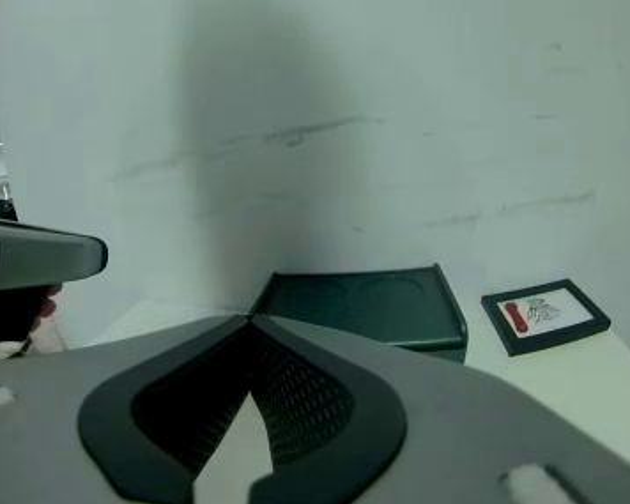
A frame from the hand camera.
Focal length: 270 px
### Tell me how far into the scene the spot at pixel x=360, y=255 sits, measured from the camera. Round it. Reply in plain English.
Roughly 0.40 m from the viewpoint.

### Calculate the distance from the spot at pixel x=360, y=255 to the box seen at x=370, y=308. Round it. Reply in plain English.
It comes to 0.09 m.

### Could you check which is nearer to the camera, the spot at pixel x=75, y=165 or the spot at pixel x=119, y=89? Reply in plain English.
The spot at pixel x=119, y=89, it seems.

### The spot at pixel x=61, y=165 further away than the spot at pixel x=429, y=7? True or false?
true

